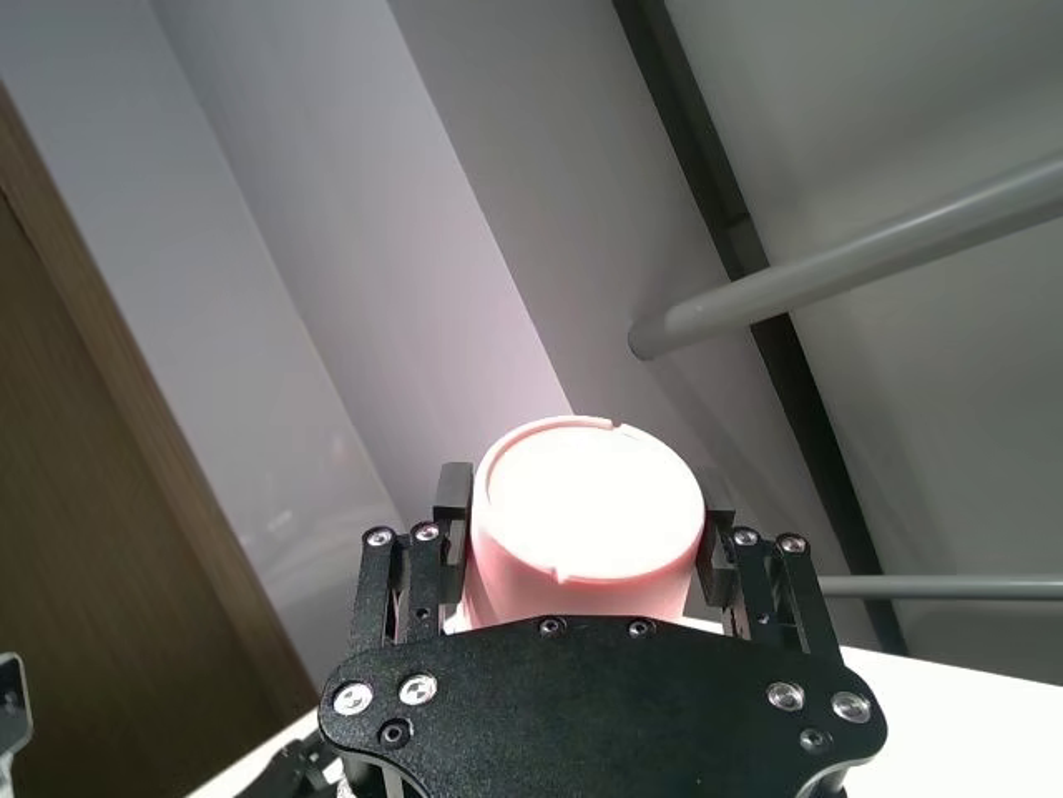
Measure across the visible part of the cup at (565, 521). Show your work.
Real size ≈ 5.4 cm
Edges: (470, 521), (705, 521)
Size in pixels = 705 − 470 = 235 px
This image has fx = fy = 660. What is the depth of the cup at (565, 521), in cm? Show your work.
Depth = focal length × real size / size in pixels = 660 × 5.4 / 235 = 15.2 cm
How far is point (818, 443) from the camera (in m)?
0.93
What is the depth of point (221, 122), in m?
0.99
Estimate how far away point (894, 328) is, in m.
0.77
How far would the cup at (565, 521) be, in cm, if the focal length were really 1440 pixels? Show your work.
Depth = focal length × real size / size in pixels = 1440 × 5.4 / 235 = 33.1 cm
